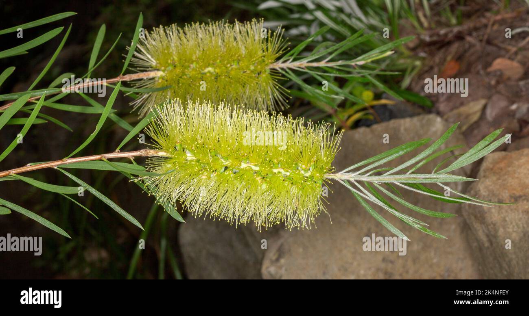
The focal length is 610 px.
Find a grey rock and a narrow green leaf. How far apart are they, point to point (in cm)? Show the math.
Grey rock: at (359, 224), depth: about 40.6 cm
Narrow green leaf: at (390, 153), depth: about 27.9 cm
Gap across the image: about 4.7 cm
Depth gap = 40.6 - 27.9 = 12.7 cm
Straight-line distance = sqrt(gap across the image^2 + depth gap^2) = sqrt(4.7^2 + 12.7^2) = 13.5 cm
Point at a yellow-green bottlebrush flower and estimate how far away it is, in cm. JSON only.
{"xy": [285, 168], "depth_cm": 27.7}
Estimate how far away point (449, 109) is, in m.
0.450
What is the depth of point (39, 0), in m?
0.581
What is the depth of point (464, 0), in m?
0.493
